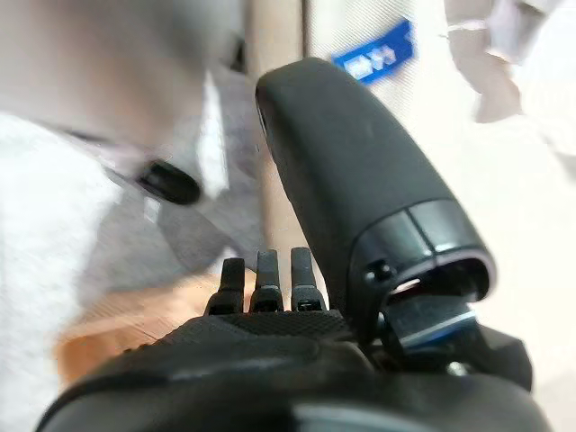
In terms of depth, which comes first from the camera: pixel (156,175) or pixel (502,266)?
Answer:
Pixel (502,266)
what depth is pixel (384,96) at
In millimetres, please.
Answer:
330 mm
Give the depth of pixel (486,314) relative to the camera. In millimetres, please.
Answer:
349 mm
How far apart, point to point, are pixel (502,266) and pixel (156,175)? In millimetres, please.
Answer:
725 mm
How far apart, point to point, are pixel (384,96) and pixel (486,314)? In millimetres, please.
Answer:
302 mm
